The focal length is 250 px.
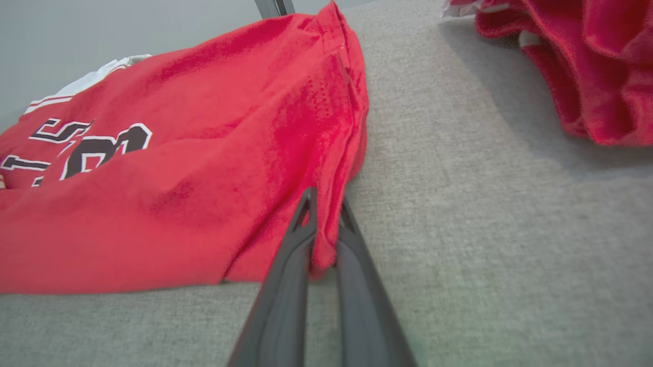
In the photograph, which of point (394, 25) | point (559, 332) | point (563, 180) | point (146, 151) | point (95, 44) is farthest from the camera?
point (95, 44)

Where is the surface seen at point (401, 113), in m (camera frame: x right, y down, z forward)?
(0.041, -0.036, 0.136)

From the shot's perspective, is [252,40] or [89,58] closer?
[252,40]

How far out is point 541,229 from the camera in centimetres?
9.1

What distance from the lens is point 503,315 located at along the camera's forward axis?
8.0 cm

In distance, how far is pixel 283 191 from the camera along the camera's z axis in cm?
11.1

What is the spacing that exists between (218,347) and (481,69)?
0.624 feet

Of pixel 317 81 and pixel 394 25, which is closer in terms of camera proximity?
pixel 317 81

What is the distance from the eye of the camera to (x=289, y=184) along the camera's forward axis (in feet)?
0.366

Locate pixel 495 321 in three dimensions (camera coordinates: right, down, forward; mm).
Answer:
(55, 46, 79)

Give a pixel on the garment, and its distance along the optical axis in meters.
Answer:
(178, 178), 0.116 meters

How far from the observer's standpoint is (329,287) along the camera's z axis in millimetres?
96

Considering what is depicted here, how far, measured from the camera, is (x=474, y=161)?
4.37 inches

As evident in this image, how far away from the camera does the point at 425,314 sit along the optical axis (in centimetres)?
8.5

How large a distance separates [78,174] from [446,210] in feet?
0.659

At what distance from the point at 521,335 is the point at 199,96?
20.9 cm

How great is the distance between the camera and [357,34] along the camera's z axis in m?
0.202

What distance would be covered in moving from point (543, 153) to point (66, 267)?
0.763 ft
